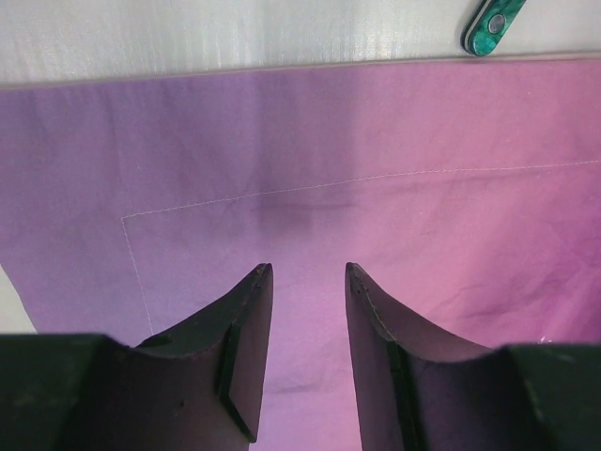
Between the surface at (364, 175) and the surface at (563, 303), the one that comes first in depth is the surface at (364, 175).
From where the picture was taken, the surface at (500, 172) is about 17 centimetres away.
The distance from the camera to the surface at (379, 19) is 13 centimetres.
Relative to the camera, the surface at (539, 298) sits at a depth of 22 centimetres.
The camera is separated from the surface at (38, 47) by 11 centimetres.
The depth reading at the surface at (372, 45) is 14 centimetres.
